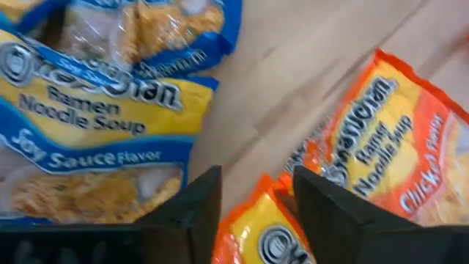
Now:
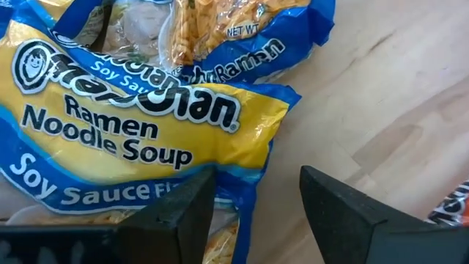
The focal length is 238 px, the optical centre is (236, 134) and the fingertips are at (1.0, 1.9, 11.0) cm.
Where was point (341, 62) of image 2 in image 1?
[245, 64]
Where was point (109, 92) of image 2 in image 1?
[78, 82]
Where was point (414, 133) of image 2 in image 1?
[288, 110]
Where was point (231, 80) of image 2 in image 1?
[170, 74]
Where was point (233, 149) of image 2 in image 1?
[175, 120]
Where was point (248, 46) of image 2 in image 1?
[181, 53]
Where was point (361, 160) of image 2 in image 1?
[258, 127]
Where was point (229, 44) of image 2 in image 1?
[168, 51]
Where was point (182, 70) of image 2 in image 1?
[132, 65]
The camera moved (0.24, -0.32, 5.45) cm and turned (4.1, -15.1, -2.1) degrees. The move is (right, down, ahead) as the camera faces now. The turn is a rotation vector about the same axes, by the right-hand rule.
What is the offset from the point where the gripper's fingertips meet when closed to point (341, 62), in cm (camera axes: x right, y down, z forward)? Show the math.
Match in image 1: (245, 64)
Lens distortion: small
Without the rotation = (245, 64) rotated by (-4.1, 15.1, 2.1) degrees = (312, 81)
Parallax in x = 312 - 341 = -29 px
Pixels from centre = 312 - 236 = 76 px
Depth = (focal length · move right - pixels from centre · move ahead) / parallax = (238 · 0.24 - 76 · 5.45) / (-29) = (57.12 - 414.2) / (-29) = -357.08 / (-29) = 12.3 cm
Right of the camera = (x - centre x) · depth / focal length = (341 - 236) · 12.3 / 238 = 5.4 cm
Down from the camera = (y - centre y) · depth / focal length = (62 - 134) · 12.3 / 238 = -3.7 cm
From the fingertips = (right, down, depth) - fingertips = (5.4, -3.7, 12.3) - (1.0, 1.9, 11.0) = (4.4, -5.6, 1.3) cm
If I closed now, would that point be between the fingertips? no
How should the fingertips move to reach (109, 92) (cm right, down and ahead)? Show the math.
Match in image 1: (78, 82)
Lens distortion: small
Without the rotation = (78, 82) rotated by (-4.1, 15.1, 2.1) degrees = (159, 101)
Parallax in x = 159 - 109 = 50 px
Pixels from centre = 159 - 236 = -77 px
Depth = (focal length · move right - pixels from centre · move ahead) / parallax = (238 · 0.24 - (-77) · 5.45) / 50 = (57.12 - (-419.65)) / 50 = 476.77 / 50 = 9.5 cm
Right of the camera = (x - centre x) · depth / focal length = (109 - 236) · 9.5 / 238 = -5.1 cm
Down from the camera = (y - centre y) · depth / focal length = (92 - 134) · 9.5 / 238 = -1.7 cm
From the fingertips = (right, down, depth) - fingertips = (-5.1, -1.7, 9.5) - (1.0, 1.9, 11.0) = (-6.1, -3.6, -1.5) cm
If I closed now, would that point be between the fingertips? no
